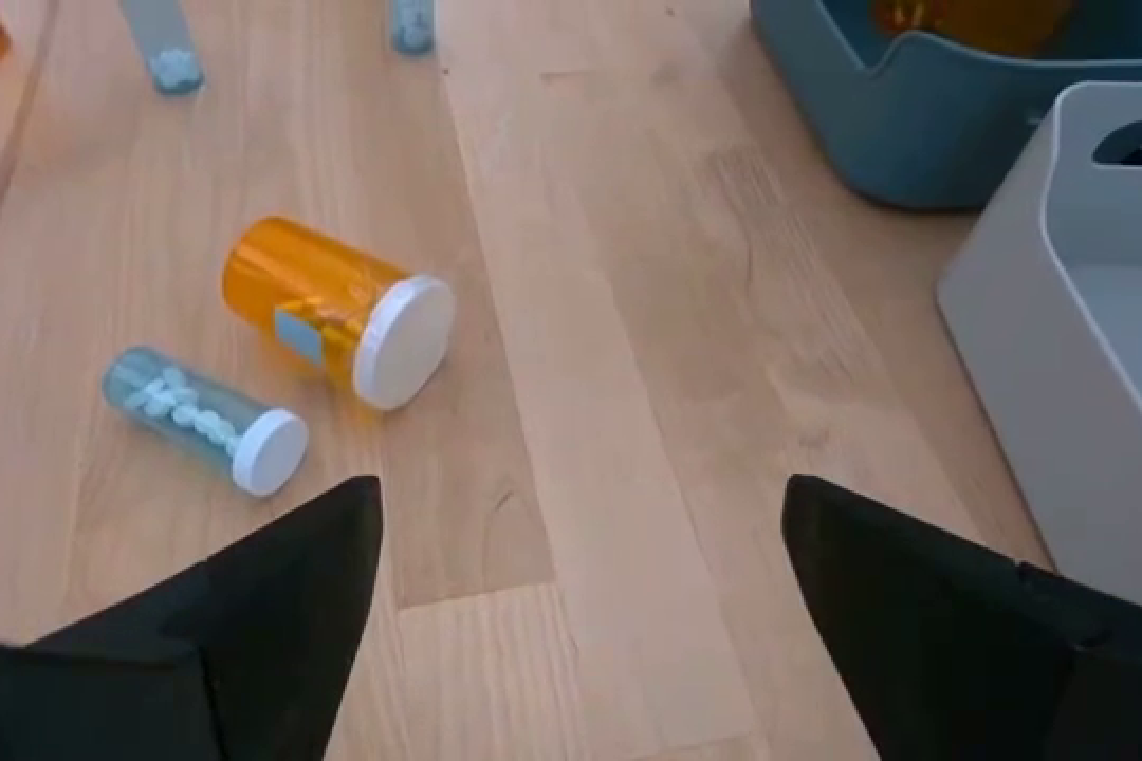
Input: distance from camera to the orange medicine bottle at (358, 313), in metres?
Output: 0.205 metres.
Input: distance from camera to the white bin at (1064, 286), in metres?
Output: 0.206 metres.
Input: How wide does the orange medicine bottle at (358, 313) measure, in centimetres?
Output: 3.7 centimetres.
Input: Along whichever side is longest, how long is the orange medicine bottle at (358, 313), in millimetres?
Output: 75 millimetres.
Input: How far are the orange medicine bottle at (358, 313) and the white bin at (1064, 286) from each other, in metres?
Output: 0.213 metres.
